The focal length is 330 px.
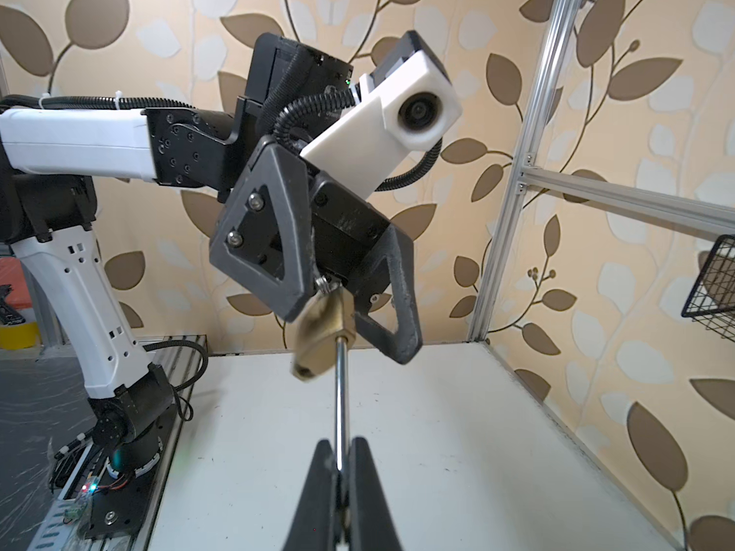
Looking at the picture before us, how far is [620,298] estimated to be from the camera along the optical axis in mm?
611

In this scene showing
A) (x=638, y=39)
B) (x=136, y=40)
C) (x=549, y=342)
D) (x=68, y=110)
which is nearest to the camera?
(x=68, y=110)

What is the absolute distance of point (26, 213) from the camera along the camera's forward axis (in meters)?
0.30

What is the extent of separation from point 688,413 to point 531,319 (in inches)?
12.16

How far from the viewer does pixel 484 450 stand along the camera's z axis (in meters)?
0.60

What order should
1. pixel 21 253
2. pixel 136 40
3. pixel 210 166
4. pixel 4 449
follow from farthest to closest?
1. pixel 136 40
2. pixel 4 449
3. pixel 21 253
4. pixel 210 166

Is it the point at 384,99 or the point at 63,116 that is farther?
the point at 63,116

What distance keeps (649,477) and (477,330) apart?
1.461ft

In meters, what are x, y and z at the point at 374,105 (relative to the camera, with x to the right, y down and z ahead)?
(0.003, -0.082, 0.169)

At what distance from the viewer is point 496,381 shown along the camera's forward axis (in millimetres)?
780

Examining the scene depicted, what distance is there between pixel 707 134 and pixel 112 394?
86.7 cm

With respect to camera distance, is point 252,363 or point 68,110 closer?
point 68,110

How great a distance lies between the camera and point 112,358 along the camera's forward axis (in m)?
0.38

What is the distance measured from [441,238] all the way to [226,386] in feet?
1.92

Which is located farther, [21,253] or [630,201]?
[630,201]

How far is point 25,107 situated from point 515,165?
33.78 inches

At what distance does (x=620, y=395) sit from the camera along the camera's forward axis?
0.61 meters

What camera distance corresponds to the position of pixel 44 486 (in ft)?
1.39

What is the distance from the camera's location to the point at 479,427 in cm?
64.7

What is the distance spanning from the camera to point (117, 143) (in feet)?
0.84

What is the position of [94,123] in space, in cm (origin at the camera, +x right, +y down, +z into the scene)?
(-23.0, -11.9, 25.8)

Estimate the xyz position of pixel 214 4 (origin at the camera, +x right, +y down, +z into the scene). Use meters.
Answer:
(-0.264, -0.436, 0.539)

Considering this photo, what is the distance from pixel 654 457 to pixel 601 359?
0.15m
